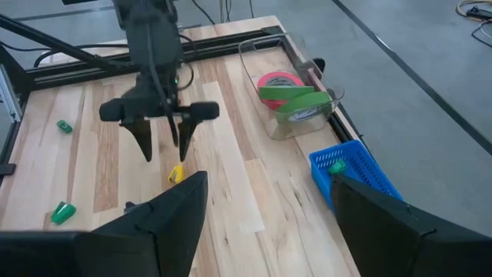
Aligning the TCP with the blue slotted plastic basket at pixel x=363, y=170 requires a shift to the right.
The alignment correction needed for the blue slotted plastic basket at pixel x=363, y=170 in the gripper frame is 22.1 cm right and 17.6 cm down.
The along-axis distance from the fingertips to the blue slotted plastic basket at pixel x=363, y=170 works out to 34.8 cm.
